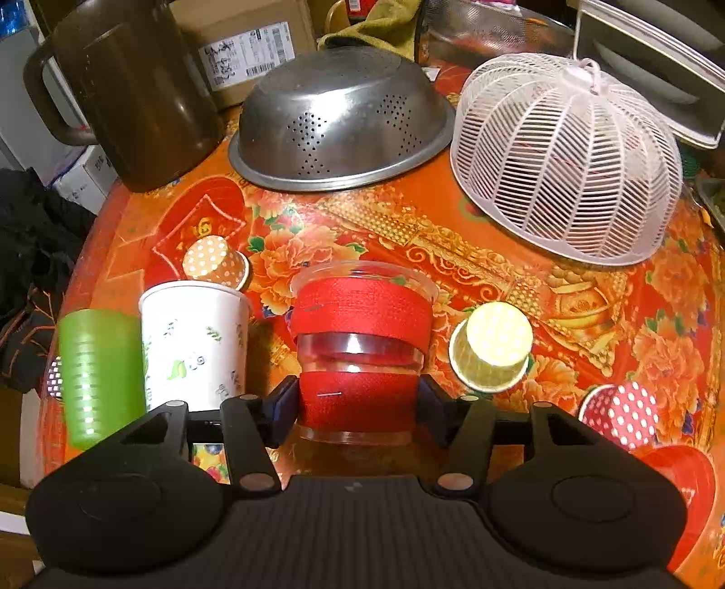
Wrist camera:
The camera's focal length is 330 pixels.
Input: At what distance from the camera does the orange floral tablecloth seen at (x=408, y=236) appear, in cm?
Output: 24.3
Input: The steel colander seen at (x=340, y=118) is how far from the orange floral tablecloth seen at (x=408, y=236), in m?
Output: 0.124
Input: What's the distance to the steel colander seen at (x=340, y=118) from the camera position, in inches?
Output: 10.3
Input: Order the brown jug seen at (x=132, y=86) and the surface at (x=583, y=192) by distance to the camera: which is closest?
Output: surface at (x=583, y=192)
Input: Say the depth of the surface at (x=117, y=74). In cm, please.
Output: 21.8
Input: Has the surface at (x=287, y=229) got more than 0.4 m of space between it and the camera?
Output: no
